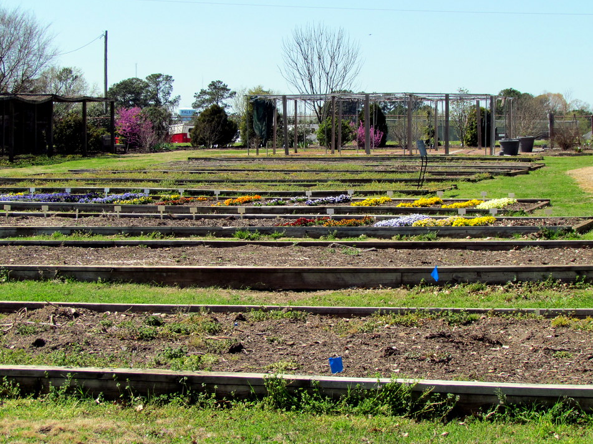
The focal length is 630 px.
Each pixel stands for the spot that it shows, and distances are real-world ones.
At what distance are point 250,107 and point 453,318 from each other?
36.6 m

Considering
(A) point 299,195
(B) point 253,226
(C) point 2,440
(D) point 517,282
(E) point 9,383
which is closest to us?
(C) point 2,440

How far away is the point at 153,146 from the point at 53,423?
38.2 meters

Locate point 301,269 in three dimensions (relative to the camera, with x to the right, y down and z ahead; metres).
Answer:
(0.06, 0.59, 7.75)

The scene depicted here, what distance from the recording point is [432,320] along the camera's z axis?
5.99 m

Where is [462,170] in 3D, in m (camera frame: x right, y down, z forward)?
(5.41, -1.68, 20.42)

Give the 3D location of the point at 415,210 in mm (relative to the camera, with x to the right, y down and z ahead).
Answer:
(2326, -232, 12292)

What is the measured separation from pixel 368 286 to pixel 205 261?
249 centimetres

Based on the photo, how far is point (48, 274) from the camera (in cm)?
839

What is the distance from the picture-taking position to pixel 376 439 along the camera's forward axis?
3.90m

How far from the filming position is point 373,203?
43.6ft

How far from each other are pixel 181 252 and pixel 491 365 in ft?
18.5

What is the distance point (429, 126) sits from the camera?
39646mm

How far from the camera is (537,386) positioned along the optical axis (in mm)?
4231

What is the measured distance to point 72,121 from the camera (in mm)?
35970

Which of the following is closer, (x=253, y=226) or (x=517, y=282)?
(x=517, y=282)

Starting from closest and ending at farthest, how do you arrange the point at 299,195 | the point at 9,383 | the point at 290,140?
the point at 9,383 → the point at 299,195 → the point at 290,140

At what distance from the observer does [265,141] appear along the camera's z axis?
3912 cm

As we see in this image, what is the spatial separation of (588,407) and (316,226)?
21.9 ft

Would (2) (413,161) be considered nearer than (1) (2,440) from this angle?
No

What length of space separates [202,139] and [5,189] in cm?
2598

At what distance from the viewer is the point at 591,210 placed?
11815mm

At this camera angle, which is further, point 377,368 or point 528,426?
point 377,368
